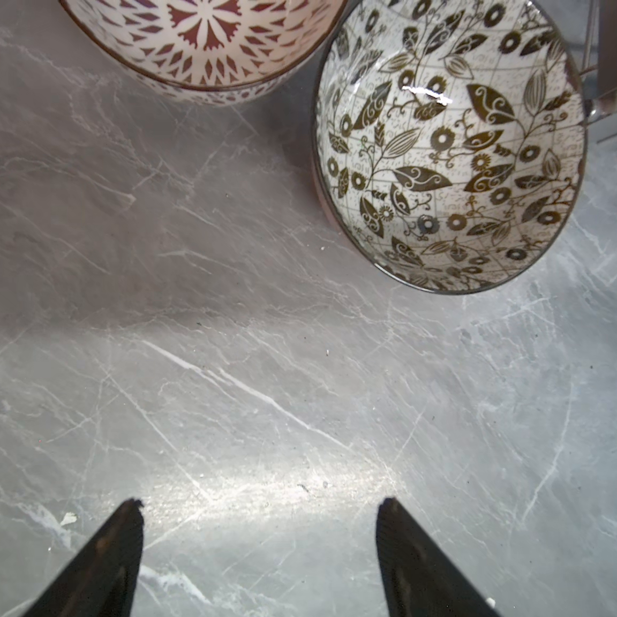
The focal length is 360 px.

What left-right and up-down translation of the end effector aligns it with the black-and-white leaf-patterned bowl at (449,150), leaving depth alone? 9.7 centimetres to the right, 7.5 centimetres up
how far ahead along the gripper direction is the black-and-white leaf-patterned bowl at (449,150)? 14.0 centimetres
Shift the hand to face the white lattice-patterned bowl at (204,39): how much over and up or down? 2.6 centimetres to the left, 12.0 centimetres up
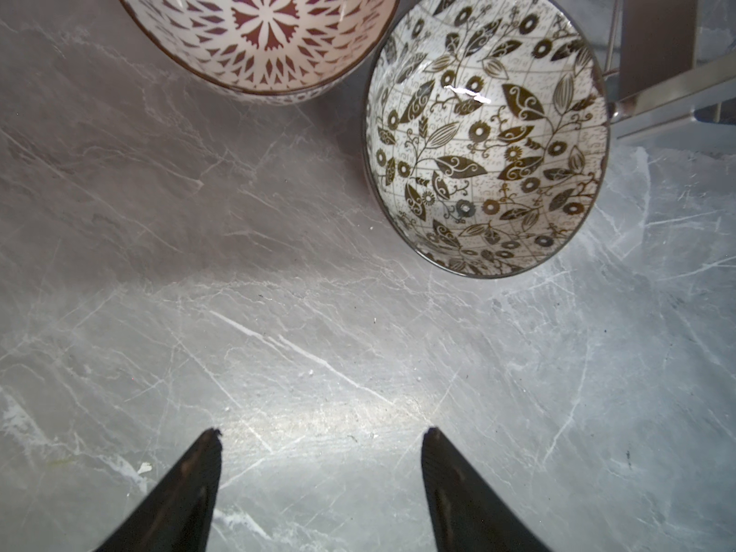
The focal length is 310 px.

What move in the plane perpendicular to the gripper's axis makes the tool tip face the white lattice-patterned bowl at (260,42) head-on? 3.2 centimetres to the left, 11.4 centimetres up
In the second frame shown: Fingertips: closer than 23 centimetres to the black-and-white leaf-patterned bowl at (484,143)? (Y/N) Y
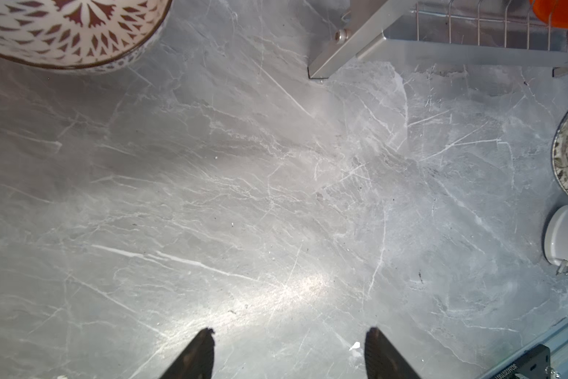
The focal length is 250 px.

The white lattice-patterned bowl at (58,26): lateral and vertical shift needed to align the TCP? 13.8 centimetres to the left, 11.1 centimetres up
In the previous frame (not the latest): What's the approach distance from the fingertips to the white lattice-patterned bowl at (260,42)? 12.6 centimetres
